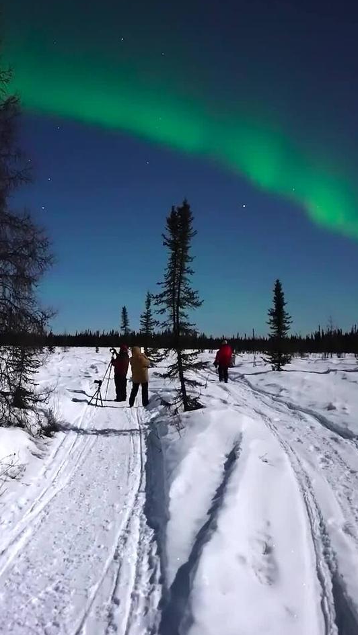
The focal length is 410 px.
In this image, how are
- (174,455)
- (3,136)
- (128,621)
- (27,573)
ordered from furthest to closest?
(3,136) → (174,455) → (27,573) → (128,621)

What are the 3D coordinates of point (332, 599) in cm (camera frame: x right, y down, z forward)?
(146, 268, 409)

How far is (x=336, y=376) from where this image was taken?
2244 cm

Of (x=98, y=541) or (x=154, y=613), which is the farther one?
(x=98, y=541)

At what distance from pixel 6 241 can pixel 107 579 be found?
8.55 meters

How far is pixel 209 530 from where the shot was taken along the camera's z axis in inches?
208

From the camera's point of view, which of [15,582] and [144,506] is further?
[144,506]

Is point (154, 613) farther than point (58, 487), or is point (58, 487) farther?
point (58, 487)

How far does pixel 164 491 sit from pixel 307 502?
2230 mm

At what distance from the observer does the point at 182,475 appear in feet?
24.0

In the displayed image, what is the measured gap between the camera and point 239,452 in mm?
8472

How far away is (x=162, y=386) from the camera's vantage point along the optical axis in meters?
21.5

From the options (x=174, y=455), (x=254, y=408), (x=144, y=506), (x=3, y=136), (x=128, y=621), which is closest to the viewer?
(x=128, y=621)

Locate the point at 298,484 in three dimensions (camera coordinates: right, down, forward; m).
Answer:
(1.97, 2.75, 6.99)

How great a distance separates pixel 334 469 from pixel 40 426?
7.25 metres

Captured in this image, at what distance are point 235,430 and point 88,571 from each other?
20.0 feet

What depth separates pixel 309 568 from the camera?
462cm

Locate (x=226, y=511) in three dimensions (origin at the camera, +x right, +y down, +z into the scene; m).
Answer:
(0.64, 2.64, 5.77)

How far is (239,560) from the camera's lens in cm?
466

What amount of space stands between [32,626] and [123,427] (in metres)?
8.61

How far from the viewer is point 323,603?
4045 mm

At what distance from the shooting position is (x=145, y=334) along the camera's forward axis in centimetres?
4933

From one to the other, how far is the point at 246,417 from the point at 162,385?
10.6 m
